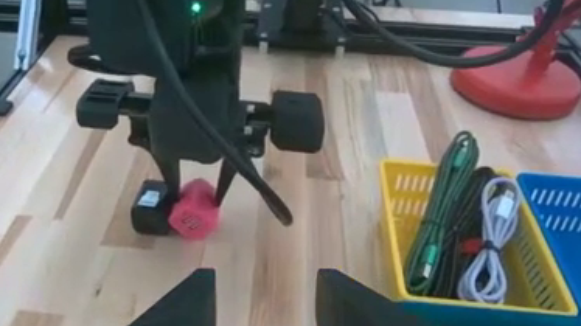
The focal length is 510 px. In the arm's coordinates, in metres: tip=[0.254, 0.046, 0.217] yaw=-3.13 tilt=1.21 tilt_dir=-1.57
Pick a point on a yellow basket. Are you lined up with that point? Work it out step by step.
Yellow basket: pixel (539, 295)
Spot straight below the gripper: below the picture
Gap right in the picture ≈ 0.221 m
Gap up in the picture ≈ 0.150 m
Picture right, in the arm's axes = (cos(yaw), sin(yaw)) = (cos(-3.13), sin(-3.13)) = (-1.000, -0.012)
Picture up, in the arm's axes = (-sin(yaw), cos(yaw)) = (0.012, -1.000)
Move = gap right × picture right + gap up × picture up = 0.221 × (-1.000, -0.012) + 0.150 × (0.012, -1.000) = (-0.219, -0.153) m
New position = tip + move = (0.254, 0.046) + (-0.219, -0.153) = (0.035, -0.107) m
Length of the move = √((-0.219)² + (-0.153)²) = 0.267 m
Lined up (within 0.02 m)? 0.267 ≥ 0.02, so no
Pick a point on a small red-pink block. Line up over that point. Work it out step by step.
Small red-pink block: pixel (194, 215)
Spot straight below the gripper: below the picture
Gap right in the picture ≈ -0.024 m
Gap up in the picture ≈ 0.239 m
Picture right, in the arm's axes = (cos(yaw), sin(yaw)) = (cos(-3.13), sin(-3.13)) = (-1.000, -0.012)
Picture up, in the arm's axes = (-sin(yaw), cos(yaw)) = (0.012, -1.000)
Move = gap right × picture right + gap up × picture up = -0.024 × (-1.000, -0.012) + 0.239 × (0.012, -1.000) = (0.027, -0.239) m
New position = tip + move = (0.254, 0.046) + (0.027, -0.239) = (0.281, -0.193) m
Length of the move = √(0.027² + (-0.239)²) = 0.241 m
Lined up to begin with (within 0.02 m)? 0.241 ≥ 0.02, so no
